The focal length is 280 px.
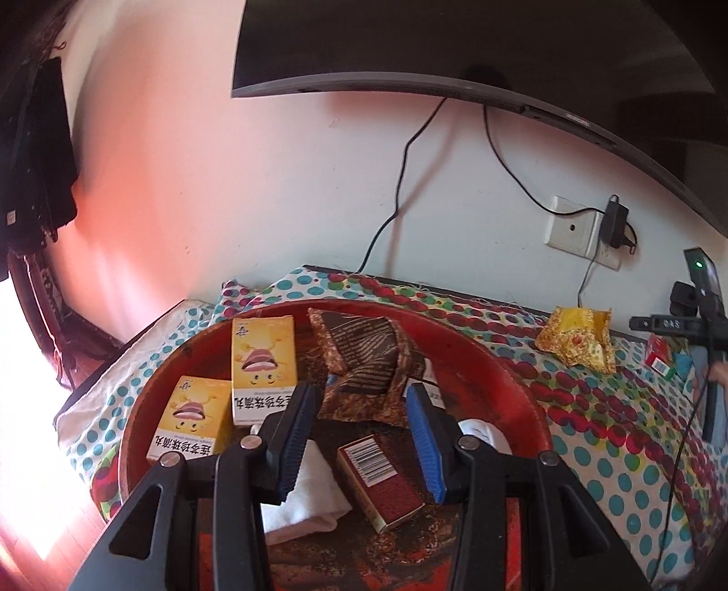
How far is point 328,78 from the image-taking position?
258mm

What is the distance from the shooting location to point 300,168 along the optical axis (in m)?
0.428

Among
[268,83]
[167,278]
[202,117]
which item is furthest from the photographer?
[167,278]

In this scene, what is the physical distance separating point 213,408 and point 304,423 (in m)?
0.128

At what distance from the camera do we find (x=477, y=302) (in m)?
0.428

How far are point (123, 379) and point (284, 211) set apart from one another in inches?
17.80

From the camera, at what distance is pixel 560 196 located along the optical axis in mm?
333

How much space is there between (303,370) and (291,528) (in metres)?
0.166

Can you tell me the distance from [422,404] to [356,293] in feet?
1.083

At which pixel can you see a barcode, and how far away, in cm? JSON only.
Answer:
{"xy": [377, 477], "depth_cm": 15.1}

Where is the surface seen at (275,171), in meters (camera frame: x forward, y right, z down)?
(0.440, -0.151, -0.257)

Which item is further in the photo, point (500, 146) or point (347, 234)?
point (347, 234)

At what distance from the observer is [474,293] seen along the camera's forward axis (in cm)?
45.8

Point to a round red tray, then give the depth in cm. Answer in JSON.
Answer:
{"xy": [485, 383], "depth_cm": 25.2}

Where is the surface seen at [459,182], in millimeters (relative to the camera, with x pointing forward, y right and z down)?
(377, 154, -204)

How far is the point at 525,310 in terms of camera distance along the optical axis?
42.4cm

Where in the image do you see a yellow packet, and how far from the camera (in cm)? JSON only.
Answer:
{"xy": [576, 339], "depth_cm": 29.4}

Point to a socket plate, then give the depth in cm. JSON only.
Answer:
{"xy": [573, 224], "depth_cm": 34.1}

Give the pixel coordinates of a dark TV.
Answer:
(454, 46)

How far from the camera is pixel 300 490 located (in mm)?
124

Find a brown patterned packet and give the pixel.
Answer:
(364,358)

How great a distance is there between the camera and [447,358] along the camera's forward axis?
0.290 m

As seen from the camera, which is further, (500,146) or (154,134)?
(154,134)
